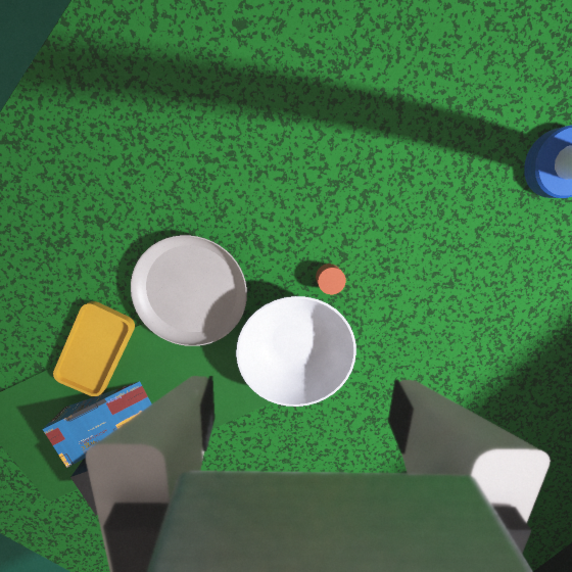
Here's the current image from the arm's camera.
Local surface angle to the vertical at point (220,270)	90°
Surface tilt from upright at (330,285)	90°
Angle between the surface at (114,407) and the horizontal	22°
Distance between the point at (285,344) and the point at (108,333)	25.7 cm
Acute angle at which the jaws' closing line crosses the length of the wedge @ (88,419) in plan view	21°
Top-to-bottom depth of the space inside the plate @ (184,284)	1.5 cm
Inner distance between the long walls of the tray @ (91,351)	6.6 cm
